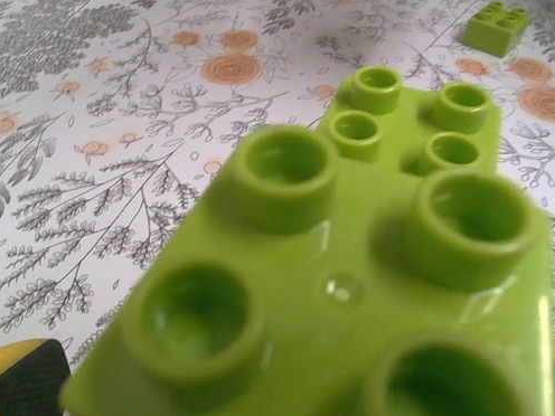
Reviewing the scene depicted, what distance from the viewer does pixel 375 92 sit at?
7.8 cm

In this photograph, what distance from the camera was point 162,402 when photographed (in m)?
0.050

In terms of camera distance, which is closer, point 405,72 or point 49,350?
point 49,350

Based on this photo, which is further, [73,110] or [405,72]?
[405,72]

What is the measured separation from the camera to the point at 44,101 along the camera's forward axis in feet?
0.867

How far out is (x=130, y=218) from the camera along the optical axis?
20.2cm

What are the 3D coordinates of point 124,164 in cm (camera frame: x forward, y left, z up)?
(22.6, 8.0, 2.3)

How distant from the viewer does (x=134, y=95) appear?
26.9cm

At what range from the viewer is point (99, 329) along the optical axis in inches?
6.49

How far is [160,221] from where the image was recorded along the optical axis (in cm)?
20.1

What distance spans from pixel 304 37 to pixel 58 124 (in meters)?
0.181

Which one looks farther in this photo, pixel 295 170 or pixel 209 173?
pixel 209 173

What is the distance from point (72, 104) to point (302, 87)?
5.62 inches

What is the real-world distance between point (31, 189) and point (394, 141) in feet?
0.649

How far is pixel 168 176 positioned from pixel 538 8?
339 millimetres

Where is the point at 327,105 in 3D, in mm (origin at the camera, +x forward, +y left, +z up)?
(263, -30, 62)

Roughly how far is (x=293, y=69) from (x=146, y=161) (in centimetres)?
12.2

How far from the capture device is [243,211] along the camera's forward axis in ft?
0.198

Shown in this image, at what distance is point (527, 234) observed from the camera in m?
0.051

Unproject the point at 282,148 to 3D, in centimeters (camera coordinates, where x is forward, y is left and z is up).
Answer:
(6.2, -0.1, 0.9)

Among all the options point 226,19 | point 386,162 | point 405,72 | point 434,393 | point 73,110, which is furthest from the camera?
point 226,19

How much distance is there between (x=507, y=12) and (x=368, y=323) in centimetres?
33.3

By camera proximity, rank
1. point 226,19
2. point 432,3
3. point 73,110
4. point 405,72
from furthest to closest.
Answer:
point 432,3 → point 226,19 → point 405,72 → point 73,110
